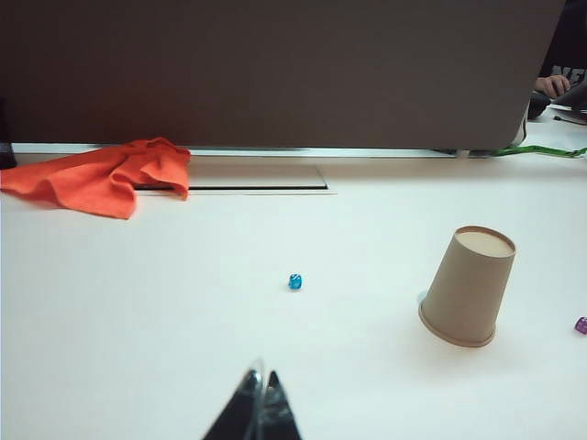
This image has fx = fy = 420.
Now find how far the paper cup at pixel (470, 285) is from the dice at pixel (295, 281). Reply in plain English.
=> The segment joining the dice at pixel (295, 281) and the paper cup at pixel (470, 285) has a length of 0.168 m.
